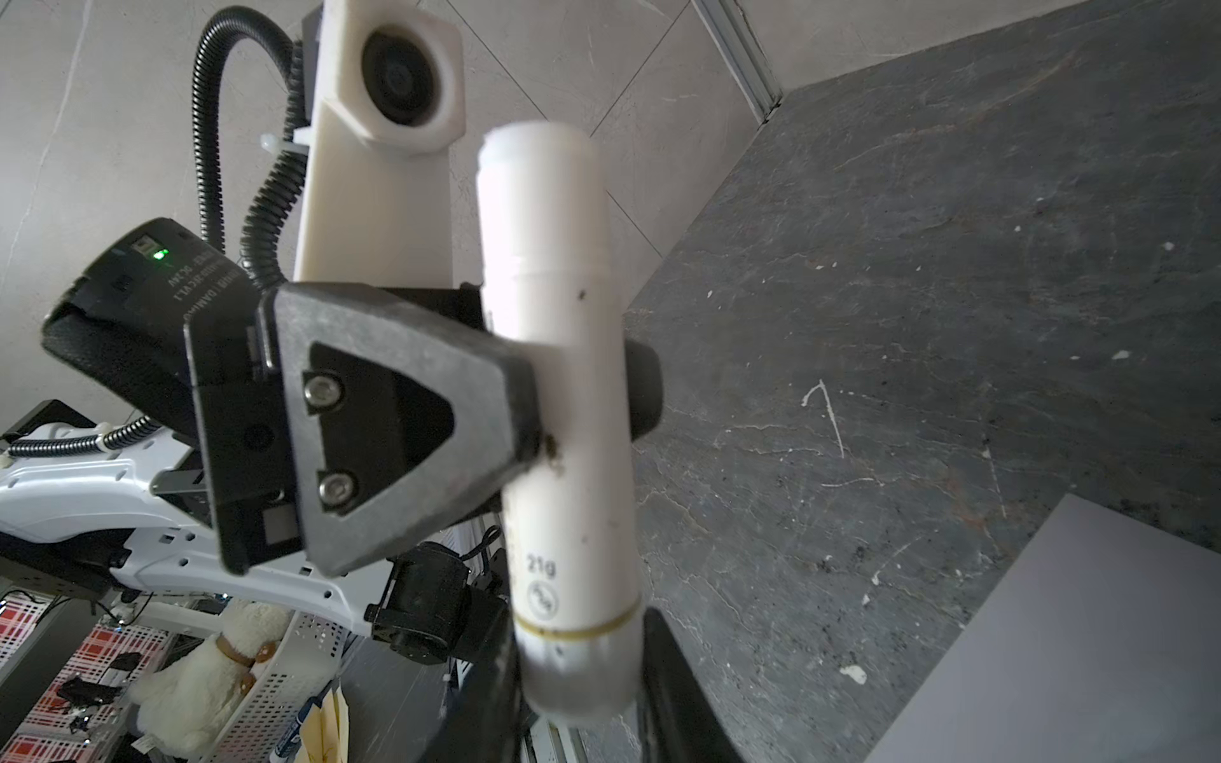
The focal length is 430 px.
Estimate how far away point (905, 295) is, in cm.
33.6
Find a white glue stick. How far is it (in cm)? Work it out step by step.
Pixel: (561, 396)
Edges: (534, 121), (591, 721)
Span in the image = sqrt((591 - 534)^2 + (721 - 121)^2) = 603 px
Physical span ≈ 9.2 cm
Depth = focal length * physical span / span in the image = 430 * 9.2 / 603 = 6.6 cm
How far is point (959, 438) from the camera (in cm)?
26.2
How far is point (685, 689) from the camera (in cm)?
6.7
